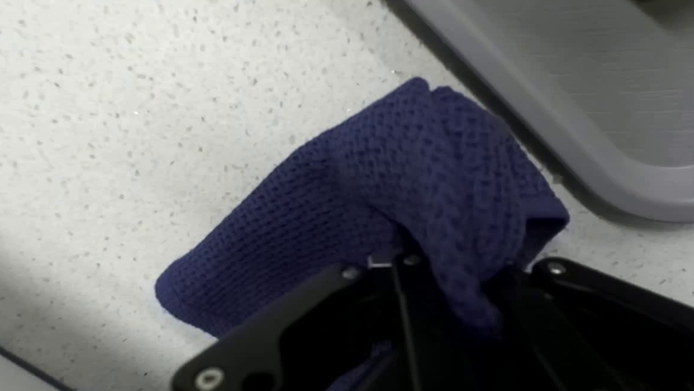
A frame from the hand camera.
Measured from the camera, the surface at [41, 9] is 20 cm away.
Looking at the surface at [53, 184] and the surface at [319, 24], the one further back is the surface at [53, 184].
The surface at [193, 86] is at a depth of 20 cm.
The surface at [501, 315] lies at a distance from the surface at [41, 9] of about 23 cm.
The camera is separated from the surface at [616, 272] by 22 cm.
The z-distance from the camera to the surface at [501, 315] is 11 cm.
